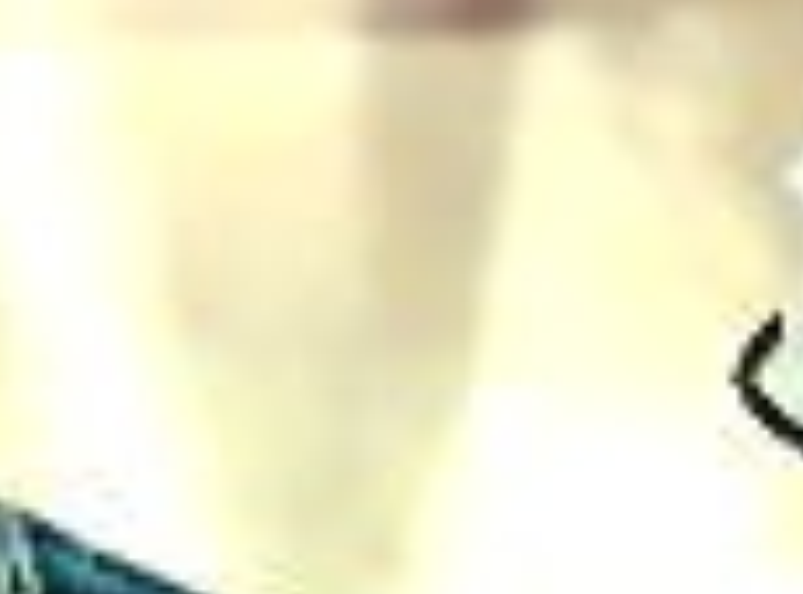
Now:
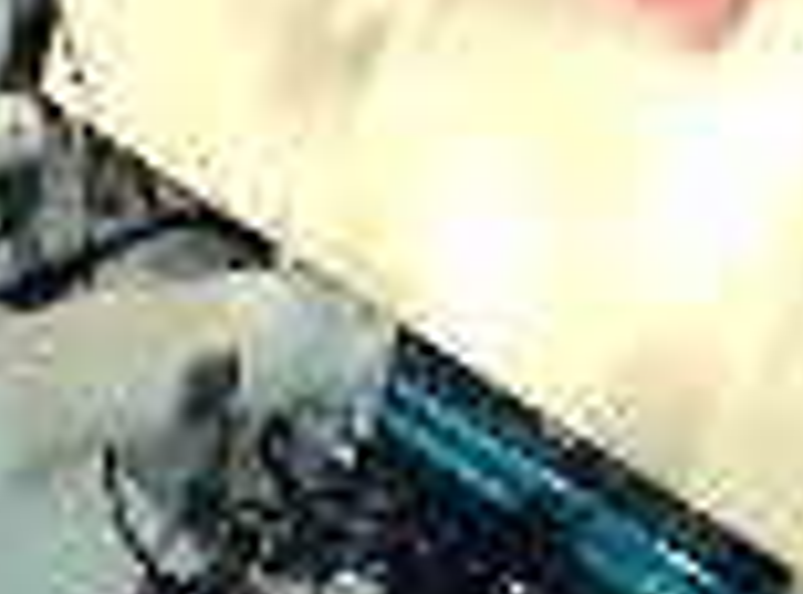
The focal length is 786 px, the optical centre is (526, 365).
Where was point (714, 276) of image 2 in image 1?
[302, 324]
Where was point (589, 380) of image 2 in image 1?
[199, 529]
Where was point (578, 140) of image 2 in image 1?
[1, 130]
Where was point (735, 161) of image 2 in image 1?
[250, 77]
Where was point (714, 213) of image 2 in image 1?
[253, 200]
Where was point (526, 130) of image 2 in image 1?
out of view
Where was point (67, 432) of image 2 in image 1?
out of view
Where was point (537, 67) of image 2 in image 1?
out of view
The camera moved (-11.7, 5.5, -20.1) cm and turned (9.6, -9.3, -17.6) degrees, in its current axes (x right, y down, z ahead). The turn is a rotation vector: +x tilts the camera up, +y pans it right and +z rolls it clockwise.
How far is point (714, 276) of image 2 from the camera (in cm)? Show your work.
Same point in image 1: (302, 324)
Lens distortion: small
Without the rotation = (302, 324) rotated by (-9.6, 9.3, 17.6) degrees = (436, 409)
Disparity in x = 436 - 714 = -278 px
Pixels from centre = 436 - 526 = -90 px
Depth = (focal length * move right - pixels from centre * move ahead) / disparity = (786 * (-11.7) - (-90) * (-20.1)) / (-278) = (-9196.2 - 1809) / (-278) = -11005.2 / (-278) = 39.6 cm
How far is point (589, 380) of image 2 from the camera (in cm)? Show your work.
Same point in image 1: (199, 529)
Lens distortion: too large to triangulate
Depth by eye ≈ 44.1 cm
